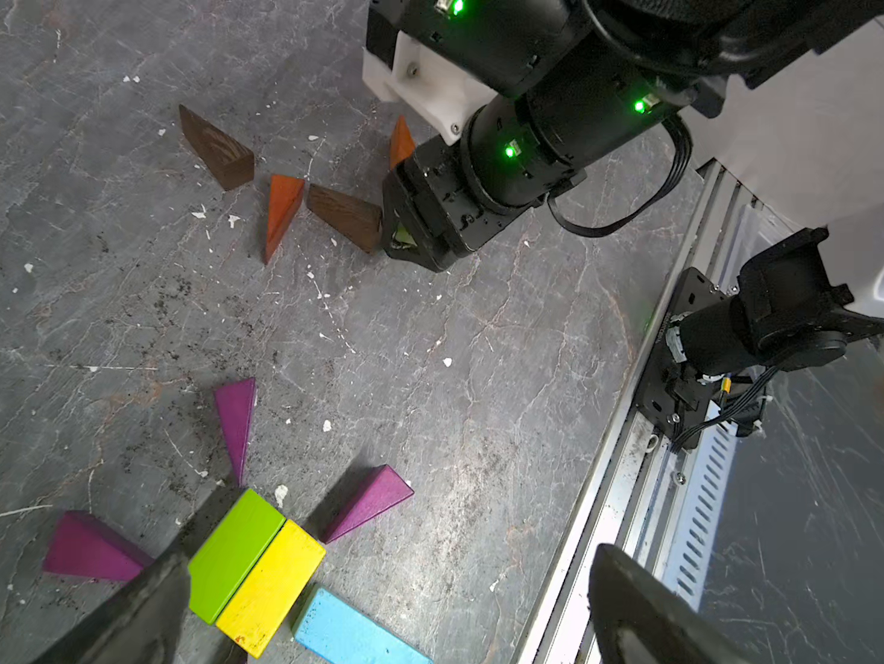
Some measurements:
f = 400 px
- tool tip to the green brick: 163 millimetres
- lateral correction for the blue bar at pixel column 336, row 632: 31 millimetres to the left
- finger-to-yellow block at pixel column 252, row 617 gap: 166 millimetres
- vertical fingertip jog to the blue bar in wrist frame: 161 millimetres down
